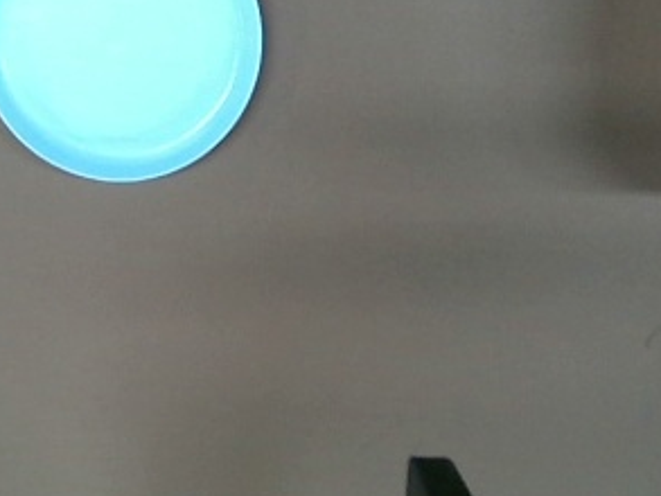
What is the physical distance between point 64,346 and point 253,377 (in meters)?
0.14

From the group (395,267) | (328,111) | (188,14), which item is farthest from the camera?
(395,267)

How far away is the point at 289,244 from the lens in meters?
0.62

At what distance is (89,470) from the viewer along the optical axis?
0.65 meters

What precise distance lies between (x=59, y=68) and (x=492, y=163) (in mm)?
305

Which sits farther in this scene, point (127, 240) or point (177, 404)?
point (177, 404)

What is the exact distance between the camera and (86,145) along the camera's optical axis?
57.4 cm

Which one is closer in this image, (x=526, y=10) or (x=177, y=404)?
(x=526, y=10)

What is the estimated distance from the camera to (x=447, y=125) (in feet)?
2.02

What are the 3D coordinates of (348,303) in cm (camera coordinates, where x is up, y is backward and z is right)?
(-3.9, -64.2, 1.1)

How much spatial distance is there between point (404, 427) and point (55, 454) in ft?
0.86

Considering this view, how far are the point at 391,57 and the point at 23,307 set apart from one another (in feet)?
1.02

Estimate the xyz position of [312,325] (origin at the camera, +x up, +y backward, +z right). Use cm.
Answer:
(-5.5, -64.3, -1.5)

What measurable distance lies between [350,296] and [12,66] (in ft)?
0.94

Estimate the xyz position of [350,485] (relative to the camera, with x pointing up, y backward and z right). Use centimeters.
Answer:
(-17.9, -68.6, 1.3)

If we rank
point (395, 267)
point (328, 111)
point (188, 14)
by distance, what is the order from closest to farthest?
point (188, 14) < point (328, 111) < point (395, 267)

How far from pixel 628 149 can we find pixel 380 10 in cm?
20.2

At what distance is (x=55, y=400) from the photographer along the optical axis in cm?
63.0

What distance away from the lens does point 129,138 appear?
1.897ft

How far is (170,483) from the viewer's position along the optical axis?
2.177 ft

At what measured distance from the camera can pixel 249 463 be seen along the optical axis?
2.191ft

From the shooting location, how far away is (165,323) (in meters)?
0.63

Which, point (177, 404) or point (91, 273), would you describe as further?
point (177, 404)
